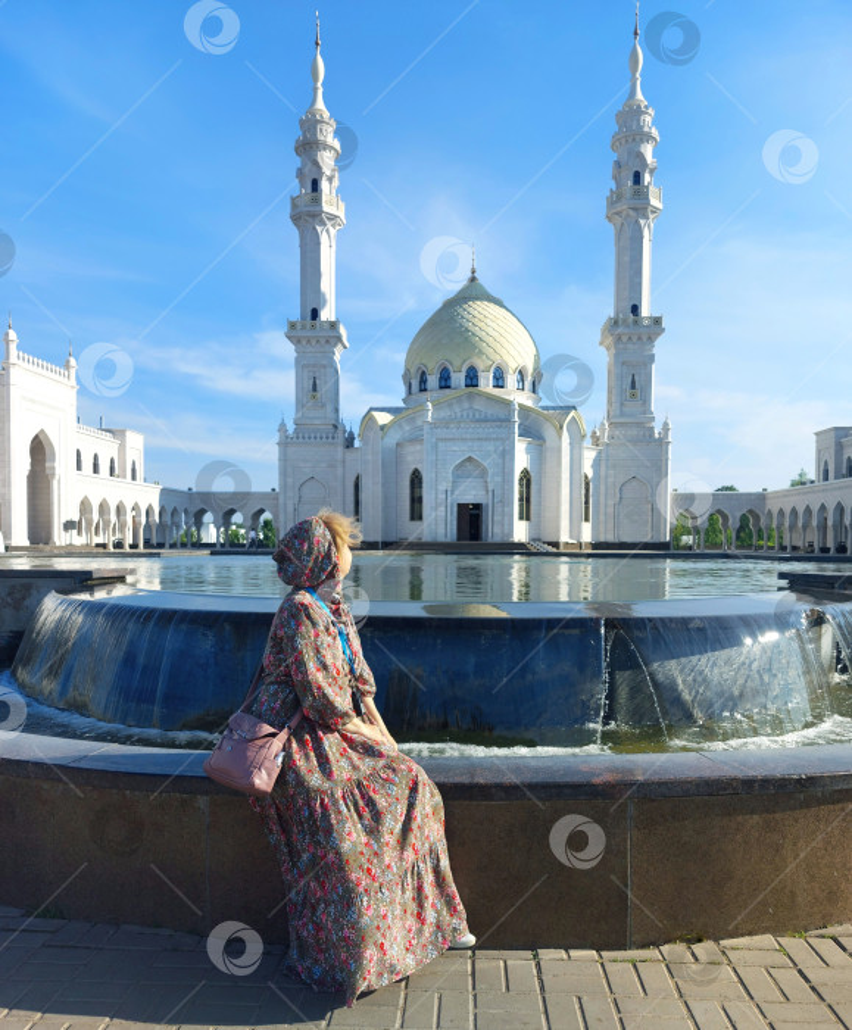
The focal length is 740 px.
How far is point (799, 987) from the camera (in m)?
2.47
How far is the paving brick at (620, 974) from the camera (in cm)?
254.4
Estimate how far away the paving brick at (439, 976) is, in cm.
249.6
